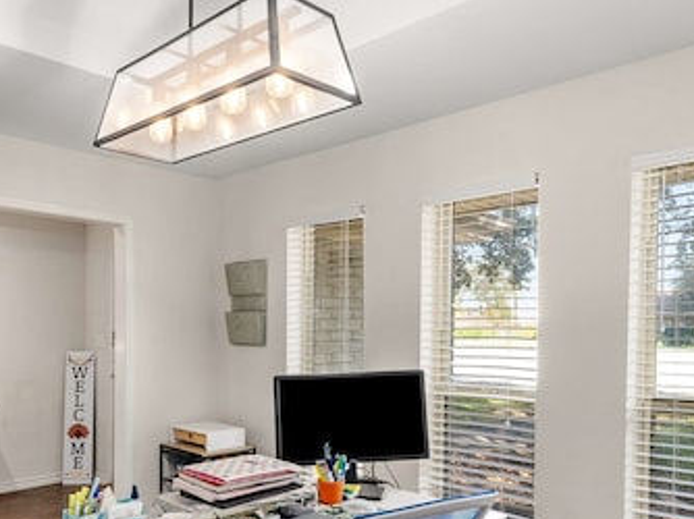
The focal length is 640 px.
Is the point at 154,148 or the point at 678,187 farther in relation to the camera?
the point at 678,187

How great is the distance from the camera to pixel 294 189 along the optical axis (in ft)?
13.6

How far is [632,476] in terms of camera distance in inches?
109

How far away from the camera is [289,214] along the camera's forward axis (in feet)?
13.6

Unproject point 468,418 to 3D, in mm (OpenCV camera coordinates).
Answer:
(602, 816, 3288)

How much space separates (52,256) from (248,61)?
4.47 metres

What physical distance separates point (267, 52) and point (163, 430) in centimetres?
313

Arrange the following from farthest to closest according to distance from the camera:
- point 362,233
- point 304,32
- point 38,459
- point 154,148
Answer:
point 38,459
point 362,233
point 154,148
point 304,32

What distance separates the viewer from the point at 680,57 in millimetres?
2790

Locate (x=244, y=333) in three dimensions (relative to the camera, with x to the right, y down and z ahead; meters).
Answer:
(-0.72, 0.51, 4.29)

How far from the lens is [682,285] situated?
2.74 meters

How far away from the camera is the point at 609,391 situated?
2814 millimetres

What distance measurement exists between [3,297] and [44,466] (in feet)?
5.10

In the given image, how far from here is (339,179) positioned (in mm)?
3911

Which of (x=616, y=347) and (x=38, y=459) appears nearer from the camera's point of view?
(x=616, y=347)

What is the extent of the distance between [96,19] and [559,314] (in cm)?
238

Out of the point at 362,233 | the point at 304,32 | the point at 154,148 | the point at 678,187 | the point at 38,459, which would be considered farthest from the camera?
the point at 38,459

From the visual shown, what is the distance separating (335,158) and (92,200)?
5.01ft

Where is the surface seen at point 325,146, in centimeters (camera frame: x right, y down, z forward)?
(-15, -67, 395)

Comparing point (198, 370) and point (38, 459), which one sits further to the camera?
point (38, 459)

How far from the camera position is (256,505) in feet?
7.05

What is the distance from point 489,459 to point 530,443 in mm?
236

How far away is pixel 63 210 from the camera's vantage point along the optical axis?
146 inches
